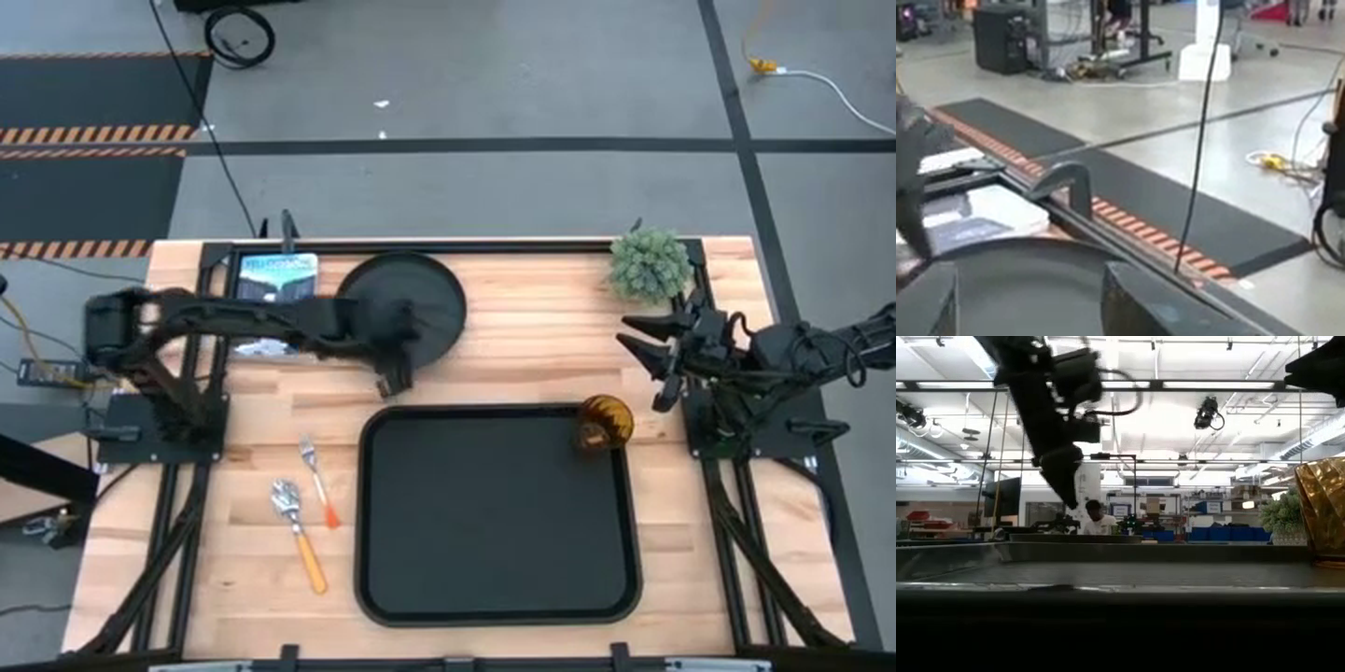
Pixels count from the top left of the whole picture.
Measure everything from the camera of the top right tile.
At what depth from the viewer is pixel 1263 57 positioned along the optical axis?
18.086 ft

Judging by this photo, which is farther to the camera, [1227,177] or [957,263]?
[1227,177]

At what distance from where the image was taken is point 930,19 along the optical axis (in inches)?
221.99

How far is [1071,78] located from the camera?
4.896m

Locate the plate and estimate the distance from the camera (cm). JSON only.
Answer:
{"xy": [1013, 316], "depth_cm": 57.7}

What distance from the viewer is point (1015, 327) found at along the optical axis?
55.9cm

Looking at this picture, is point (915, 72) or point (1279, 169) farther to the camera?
point (915, 72)

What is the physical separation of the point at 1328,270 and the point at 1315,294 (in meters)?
0.169

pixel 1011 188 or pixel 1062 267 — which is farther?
pixel 1011 188

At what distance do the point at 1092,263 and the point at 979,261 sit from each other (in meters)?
0.119

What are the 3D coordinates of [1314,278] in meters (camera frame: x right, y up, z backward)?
(0.655, -0.391, -2.324)

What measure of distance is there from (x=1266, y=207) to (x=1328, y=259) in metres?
0.470

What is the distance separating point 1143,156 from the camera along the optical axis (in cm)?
337.1

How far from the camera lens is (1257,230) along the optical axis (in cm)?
264.8

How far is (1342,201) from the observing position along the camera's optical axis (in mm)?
2558

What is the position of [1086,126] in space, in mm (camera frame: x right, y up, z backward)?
(-223, 255, -3813)

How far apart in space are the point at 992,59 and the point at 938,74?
0.527 metres

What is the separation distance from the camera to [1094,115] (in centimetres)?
406.8
